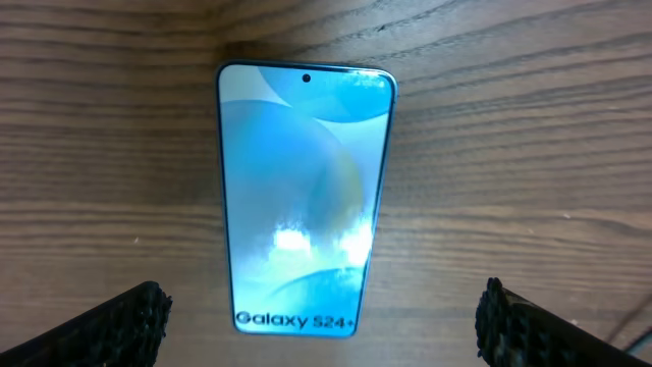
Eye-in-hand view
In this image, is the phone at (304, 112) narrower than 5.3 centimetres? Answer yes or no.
no
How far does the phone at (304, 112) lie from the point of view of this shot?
about 14.1 centimetres
